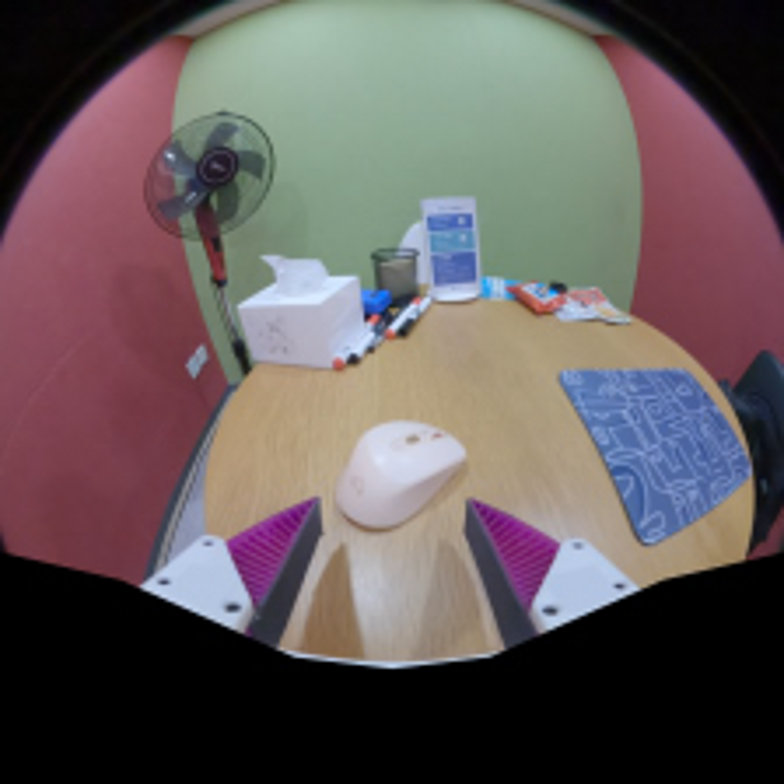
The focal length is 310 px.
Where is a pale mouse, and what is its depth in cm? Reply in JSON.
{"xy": [393, 470], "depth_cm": 21.3}
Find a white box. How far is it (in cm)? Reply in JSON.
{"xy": [313, 330], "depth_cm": 36.9}
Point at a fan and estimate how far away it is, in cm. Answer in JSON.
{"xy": [215, 173], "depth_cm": 56.8}
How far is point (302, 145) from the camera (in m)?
0.90
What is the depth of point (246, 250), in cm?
116.9
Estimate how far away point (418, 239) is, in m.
1.00
